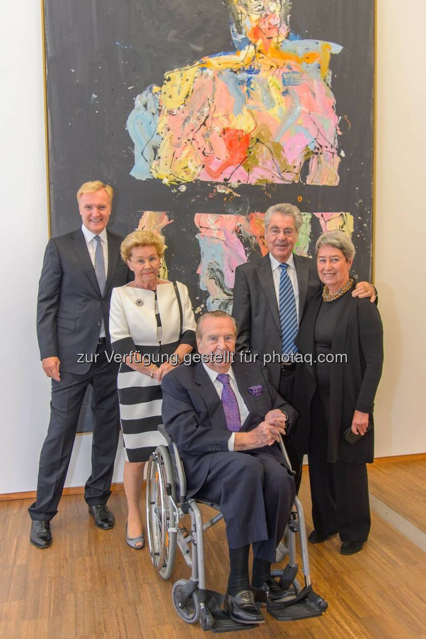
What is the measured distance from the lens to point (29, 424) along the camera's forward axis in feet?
11.8

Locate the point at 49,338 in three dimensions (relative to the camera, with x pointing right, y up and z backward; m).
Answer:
(-0.82, -0.10, -3.10)

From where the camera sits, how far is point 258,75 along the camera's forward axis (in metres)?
3.66

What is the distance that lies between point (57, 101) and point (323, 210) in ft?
5.55

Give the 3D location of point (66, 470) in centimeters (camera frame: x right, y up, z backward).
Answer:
(-74, -77, -314)

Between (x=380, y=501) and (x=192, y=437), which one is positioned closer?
(x=192, y=437)

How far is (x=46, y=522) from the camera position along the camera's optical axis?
312 centimetres

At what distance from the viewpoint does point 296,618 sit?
85.6 inches

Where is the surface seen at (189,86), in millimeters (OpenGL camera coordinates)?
(-139, 1350, -3557)

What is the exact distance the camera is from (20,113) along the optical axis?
11.1 feet

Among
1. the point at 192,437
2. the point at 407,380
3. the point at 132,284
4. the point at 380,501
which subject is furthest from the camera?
the point at 407,380

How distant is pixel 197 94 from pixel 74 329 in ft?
5.11

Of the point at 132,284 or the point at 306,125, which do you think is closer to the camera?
the point at 132,284

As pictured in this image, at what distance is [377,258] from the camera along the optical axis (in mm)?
4023

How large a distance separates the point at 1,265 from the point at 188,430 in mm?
1667

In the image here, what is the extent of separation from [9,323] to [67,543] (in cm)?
125

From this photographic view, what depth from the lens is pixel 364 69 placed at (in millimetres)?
3793

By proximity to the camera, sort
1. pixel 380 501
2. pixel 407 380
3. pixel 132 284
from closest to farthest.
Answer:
pixel 132 284, pixel 380 501, pixel 407 380

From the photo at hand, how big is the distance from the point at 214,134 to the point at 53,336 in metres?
1.52

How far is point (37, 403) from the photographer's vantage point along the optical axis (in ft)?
11.8

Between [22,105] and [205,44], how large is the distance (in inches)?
43.2

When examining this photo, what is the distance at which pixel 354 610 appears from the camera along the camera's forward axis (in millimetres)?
2442
